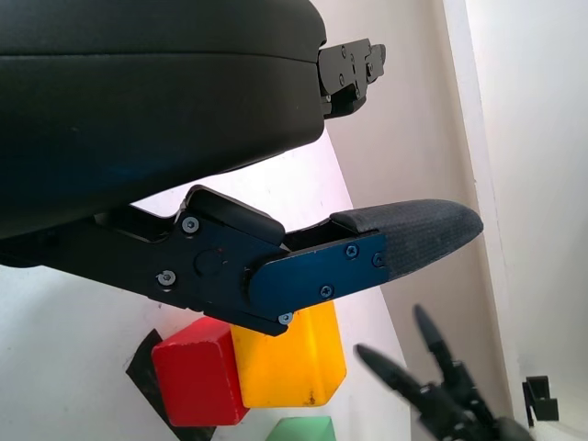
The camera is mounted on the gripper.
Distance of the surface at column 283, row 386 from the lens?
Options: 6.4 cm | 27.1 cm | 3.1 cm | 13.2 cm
13.2 cm

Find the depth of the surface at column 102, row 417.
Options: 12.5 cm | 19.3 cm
12.5 cm

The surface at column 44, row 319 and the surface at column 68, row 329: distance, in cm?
0.9 cm

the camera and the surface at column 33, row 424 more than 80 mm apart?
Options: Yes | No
Yes

